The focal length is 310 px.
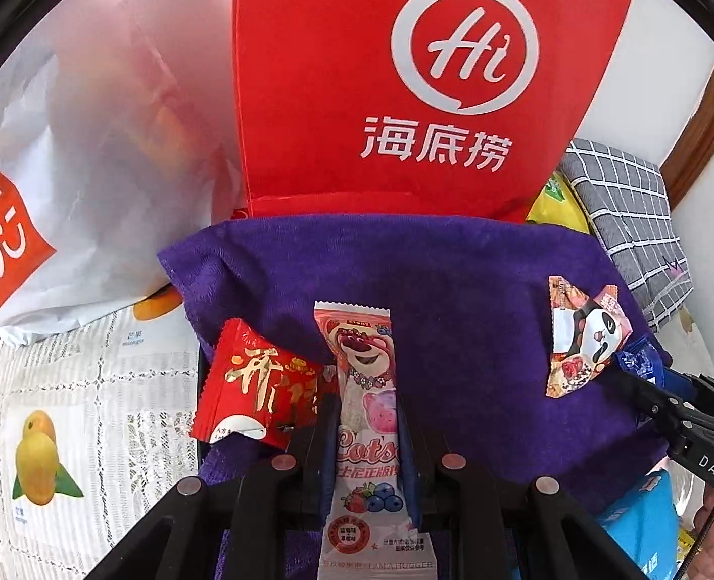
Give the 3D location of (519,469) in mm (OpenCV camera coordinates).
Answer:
(94, 101, 139)

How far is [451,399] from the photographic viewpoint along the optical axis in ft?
0.53

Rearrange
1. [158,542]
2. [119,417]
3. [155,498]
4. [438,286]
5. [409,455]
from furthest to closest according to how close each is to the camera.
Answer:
[438,286] > [119,417] > [155,498] > [409,455] > [158,542]

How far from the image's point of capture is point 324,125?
14.6 cm

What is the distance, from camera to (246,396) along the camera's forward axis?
0.11 m

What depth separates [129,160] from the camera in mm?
110

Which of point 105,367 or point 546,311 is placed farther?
point 546,311

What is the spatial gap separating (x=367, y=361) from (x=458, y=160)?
0.455ft

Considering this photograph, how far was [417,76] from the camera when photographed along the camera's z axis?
0.13 m

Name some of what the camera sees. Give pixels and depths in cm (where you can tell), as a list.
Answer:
- red Haidilao paper bag (412, 99): 14.0 cm
- white Miniso bag (68, 186)
- red gold-lettered snack packet (254, 392): 11.5 cm
- purple towel (463, 296): 20.7 cm

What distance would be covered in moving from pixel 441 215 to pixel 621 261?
19.5cm

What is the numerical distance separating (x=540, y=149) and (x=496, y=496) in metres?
0.21

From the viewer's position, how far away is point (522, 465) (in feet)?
0.46

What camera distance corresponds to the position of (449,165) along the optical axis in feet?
0.59

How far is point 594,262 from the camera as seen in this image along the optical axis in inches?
8.97

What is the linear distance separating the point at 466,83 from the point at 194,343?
211mm

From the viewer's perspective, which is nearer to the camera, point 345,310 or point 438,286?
point 345,310

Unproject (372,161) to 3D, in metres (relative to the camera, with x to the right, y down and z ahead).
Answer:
(0.009, -0.075, 0.171)
